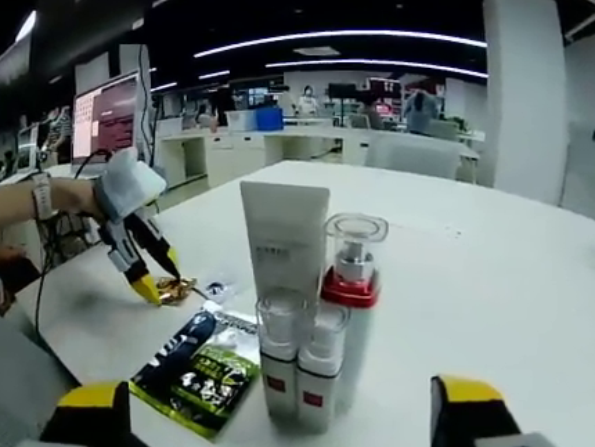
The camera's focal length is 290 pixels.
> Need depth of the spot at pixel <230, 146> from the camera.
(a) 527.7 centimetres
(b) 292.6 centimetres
b
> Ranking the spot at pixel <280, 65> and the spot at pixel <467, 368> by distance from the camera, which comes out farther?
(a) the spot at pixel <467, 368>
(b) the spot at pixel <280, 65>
b
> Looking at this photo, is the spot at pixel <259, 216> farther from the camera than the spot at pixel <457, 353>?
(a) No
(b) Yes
a
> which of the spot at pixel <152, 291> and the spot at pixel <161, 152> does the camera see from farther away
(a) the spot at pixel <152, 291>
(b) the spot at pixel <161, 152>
b
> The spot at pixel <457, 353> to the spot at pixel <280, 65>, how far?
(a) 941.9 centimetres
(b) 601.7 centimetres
b
